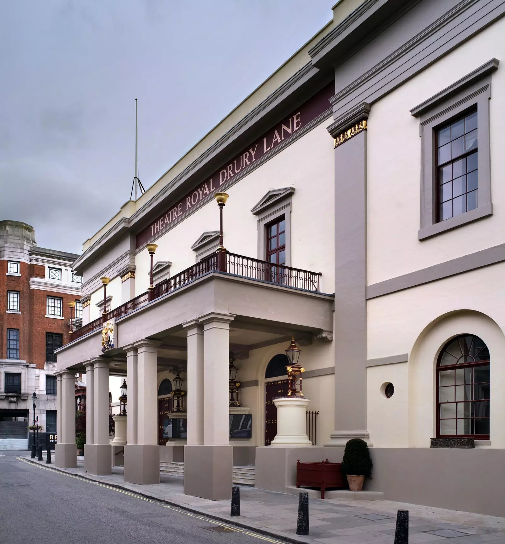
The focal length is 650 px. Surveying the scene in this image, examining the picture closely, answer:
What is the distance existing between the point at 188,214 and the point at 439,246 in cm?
1411

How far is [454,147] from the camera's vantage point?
15.3m

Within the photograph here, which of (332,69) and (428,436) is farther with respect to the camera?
(332,69)

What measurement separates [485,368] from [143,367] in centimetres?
1076

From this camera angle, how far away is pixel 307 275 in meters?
19.1

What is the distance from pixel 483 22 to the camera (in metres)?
14.5

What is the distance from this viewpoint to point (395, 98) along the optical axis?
16.9m

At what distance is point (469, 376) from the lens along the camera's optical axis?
14250mm

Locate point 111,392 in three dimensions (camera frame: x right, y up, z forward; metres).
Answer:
(-8.07, -6.91, 37.09)

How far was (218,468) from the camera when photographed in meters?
16.0

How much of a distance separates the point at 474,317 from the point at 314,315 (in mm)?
4949

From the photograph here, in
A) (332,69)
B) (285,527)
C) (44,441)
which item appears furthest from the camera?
(44,441)

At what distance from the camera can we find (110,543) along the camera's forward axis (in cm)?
1013

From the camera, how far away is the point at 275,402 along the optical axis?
1761 centimetres

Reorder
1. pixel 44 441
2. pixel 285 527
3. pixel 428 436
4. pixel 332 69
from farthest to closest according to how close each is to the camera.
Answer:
1. pixel 44 441
2. pixel 332 69
3. pixel 428 436
4. pixel 285 527

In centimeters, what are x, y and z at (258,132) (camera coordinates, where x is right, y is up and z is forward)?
(19, 486, 2259)

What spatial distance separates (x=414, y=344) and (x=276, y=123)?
32.0 feet

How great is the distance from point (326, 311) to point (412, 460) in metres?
4.97

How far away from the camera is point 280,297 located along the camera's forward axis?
17.7m

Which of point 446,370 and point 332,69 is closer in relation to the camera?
point 446,370

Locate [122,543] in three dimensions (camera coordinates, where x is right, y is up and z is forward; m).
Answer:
(-2.03, -4.24, 10.13)

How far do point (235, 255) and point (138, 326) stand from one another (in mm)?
5332

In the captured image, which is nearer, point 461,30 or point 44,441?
point 461,30
